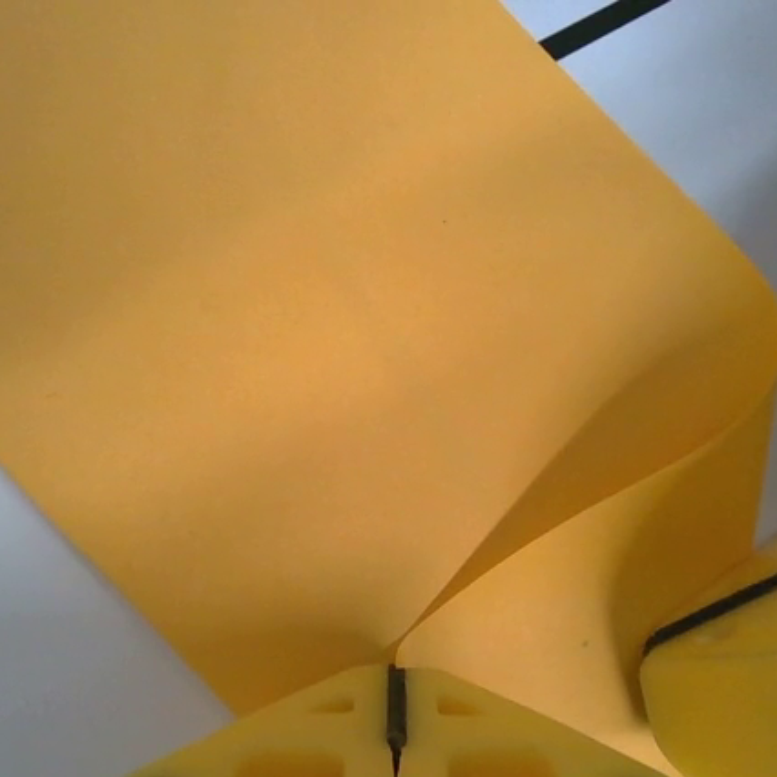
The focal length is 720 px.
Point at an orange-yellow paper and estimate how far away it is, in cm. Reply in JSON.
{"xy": [310, 300], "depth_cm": 9.9}
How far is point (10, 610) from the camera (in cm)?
8.8
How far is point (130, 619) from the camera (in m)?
0.090
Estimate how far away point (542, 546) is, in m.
0.102
